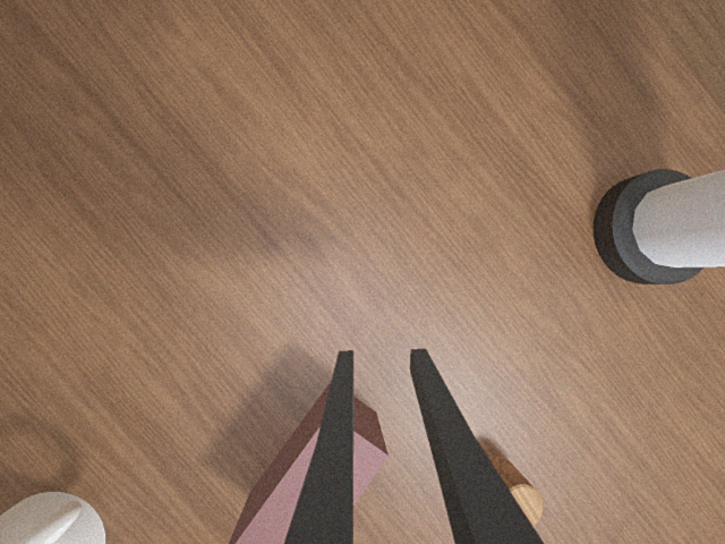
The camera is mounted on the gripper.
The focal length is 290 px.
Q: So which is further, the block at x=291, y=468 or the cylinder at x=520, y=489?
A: I think the cylinder.
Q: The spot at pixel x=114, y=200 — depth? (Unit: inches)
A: Depth: 8.2 in.
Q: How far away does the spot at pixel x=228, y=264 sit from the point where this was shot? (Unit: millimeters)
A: Roughly 213 mm from the viewpoint.
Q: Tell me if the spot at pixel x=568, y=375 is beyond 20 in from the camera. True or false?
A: false
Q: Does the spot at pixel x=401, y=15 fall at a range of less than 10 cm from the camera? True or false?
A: false
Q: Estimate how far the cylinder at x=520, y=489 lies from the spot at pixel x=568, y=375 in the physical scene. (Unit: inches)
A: roughly 3.7 in
